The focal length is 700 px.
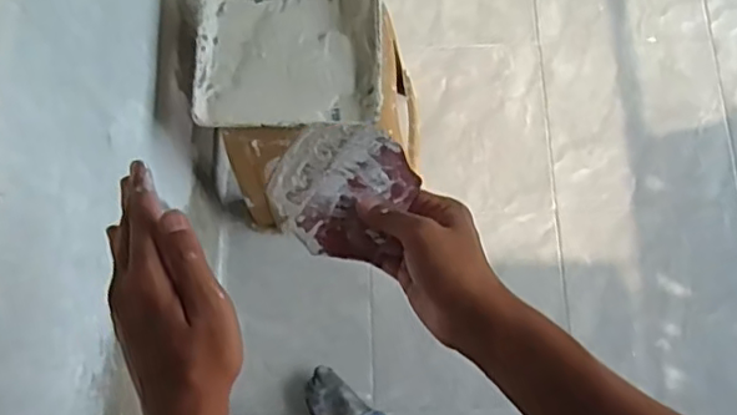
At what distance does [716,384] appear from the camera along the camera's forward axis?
1.33m

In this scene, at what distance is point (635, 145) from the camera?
146.7cm

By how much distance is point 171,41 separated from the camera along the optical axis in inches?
46.05

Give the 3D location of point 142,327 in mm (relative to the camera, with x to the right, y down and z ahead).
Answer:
(-128, 68, 408)

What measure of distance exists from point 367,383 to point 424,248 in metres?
1.02

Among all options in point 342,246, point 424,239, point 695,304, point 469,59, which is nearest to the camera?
point 424,239

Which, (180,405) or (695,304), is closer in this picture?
(180,405)

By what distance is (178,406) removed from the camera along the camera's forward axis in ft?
1.31

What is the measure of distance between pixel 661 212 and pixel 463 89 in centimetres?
49.3

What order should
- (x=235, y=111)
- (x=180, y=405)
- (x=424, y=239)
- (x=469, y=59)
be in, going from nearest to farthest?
(x=180, y=405), (x=424, y=239), (x=235, y=111), (x=469, y=59)

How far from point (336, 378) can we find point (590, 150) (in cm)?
70.8

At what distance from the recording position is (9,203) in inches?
27.03

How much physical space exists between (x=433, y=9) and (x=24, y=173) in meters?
1.08

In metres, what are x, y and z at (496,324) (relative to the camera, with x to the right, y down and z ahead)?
(0.080, 0.073, 0.432)

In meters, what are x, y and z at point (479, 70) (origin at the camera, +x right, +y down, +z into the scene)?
(0.248, -0.304, 1.536)

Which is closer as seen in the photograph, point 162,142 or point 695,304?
point 162,142

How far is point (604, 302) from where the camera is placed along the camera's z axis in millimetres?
1389

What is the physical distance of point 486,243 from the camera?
142.5 centimetres

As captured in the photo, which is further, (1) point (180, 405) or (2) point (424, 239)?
(2) point (424, 239)

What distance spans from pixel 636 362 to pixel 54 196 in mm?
1096

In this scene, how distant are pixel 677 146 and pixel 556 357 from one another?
3.919ft

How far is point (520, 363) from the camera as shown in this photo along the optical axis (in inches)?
16.88

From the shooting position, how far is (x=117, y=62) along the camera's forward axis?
960mm
